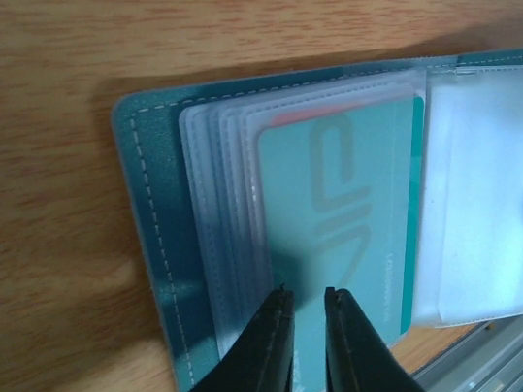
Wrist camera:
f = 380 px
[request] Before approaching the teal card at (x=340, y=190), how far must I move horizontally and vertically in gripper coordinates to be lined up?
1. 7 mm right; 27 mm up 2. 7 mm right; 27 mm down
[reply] 1
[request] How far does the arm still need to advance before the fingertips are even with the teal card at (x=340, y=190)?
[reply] 14 mm
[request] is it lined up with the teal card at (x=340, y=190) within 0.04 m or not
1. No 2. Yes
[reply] 2
